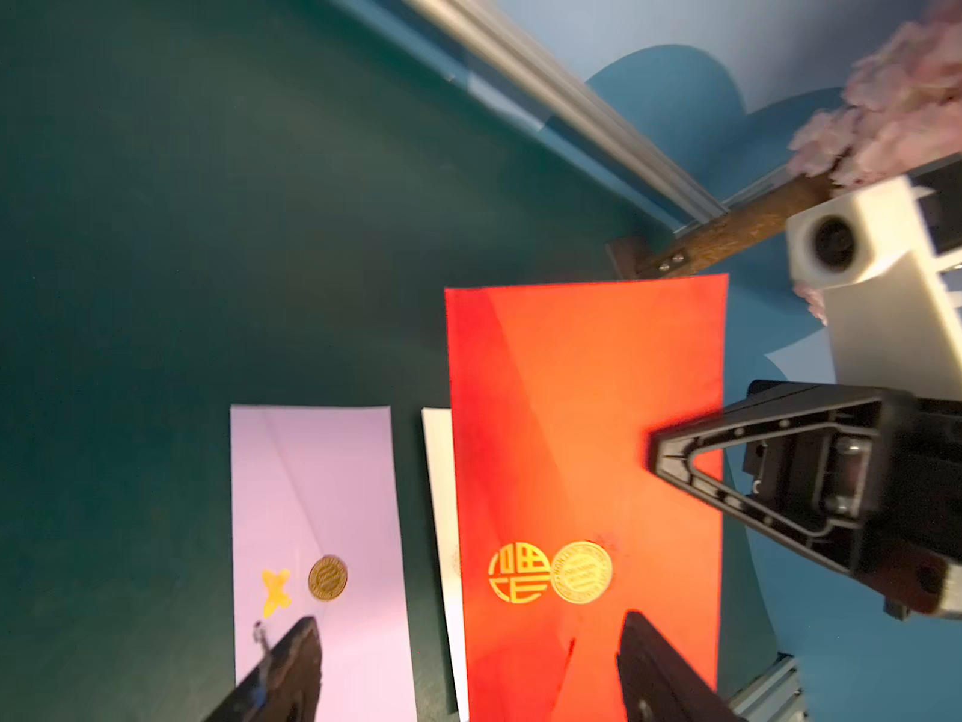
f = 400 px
When the lilac envelope is pulled away from the round gold seal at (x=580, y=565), which side of the lilac envelope goes last, right or left?
=> right
Left or right: which direction should I push the lilac envelope to widen its gap from the photo's centre line?
=> left
